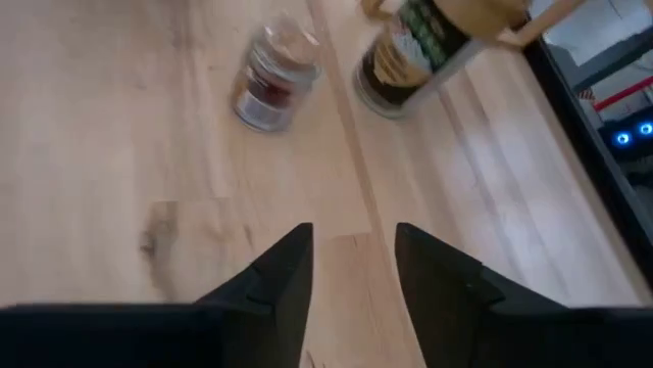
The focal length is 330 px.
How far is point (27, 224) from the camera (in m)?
0.136
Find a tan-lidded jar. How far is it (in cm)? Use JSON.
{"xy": [278, 76], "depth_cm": 16.3}
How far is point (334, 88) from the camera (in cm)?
24.9
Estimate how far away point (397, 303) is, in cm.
20.3
